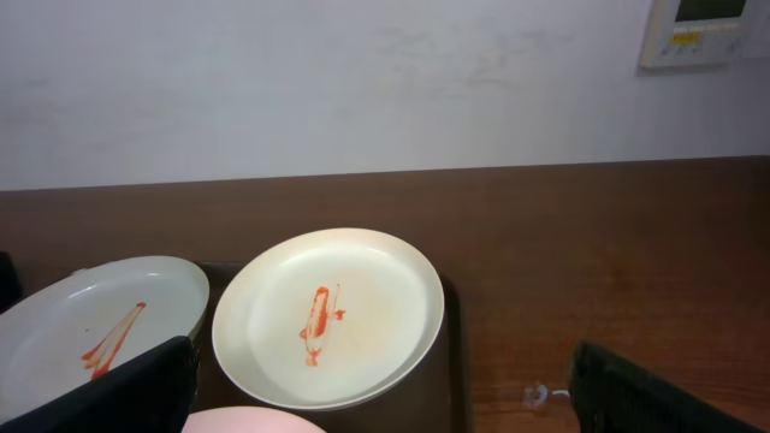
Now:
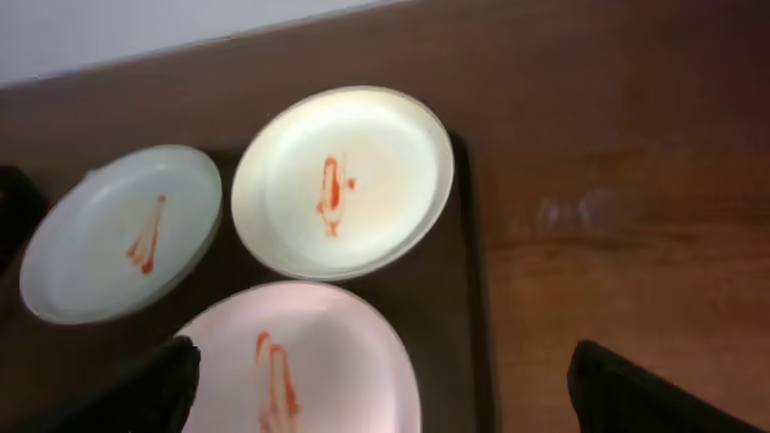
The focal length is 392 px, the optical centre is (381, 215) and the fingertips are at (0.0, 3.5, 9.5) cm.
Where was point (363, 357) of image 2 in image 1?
out of view
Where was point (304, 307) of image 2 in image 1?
out of view
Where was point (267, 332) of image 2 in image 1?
out of view
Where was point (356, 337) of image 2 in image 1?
out of view
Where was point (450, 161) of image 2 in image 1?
[441, 304]
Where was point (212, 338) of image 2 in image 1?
out of view
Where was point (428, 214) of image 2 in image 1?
[415, 353]
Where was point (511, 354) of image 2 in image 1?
out of view
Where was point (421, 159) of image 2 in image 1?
[412, 299]
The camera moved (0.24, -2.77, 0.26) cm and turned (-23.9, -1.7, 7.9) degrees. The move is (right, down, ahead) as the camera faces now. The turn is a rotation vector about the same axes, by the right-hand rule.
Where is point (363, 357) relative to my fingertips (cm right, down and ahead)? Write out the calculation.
Same point in image 1: out of view, so can't triangulate
Depth ~ 25.4 cm
Right of the camera = (x - centre x) * depth / focal length = (363 - 381) * 25.4 / 392 = -1.2 cm
Down from the camera = (y - centre y) * depth / focal length = (357 - 215) * 25.4 / 392 = 9.2 cm
From the fingertips = (right, down, depth) - fingertips = (-1.2, 9.2, 25.4) - (0.0, 3.5, 9.5) = (-1.2, 5.7, 15.9) cm
Is that point where the fingertips would close? no
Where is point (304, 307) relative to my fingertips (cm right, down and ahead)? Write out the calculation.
Same point in image 1: out of view, so can't triangulate
Depth ~ 27.8 cm
Right of the camera = (x - centre x) * depth / focal length = (304 - 381) * 27.8 / 392 = -5.5 cm
Down from the camera = (y - centre y) * depth / focal length = (307 - 215) * 27.8 / 392 = 6.5 cm
From the fingertips = (right, down, depth) - fingertips = (-5.5, 6.5, 27.8) - (0.0, 3.5, 9.5) = (-5.5, 3.0, 18.3) cm
Is that point where the fingertips would close? no
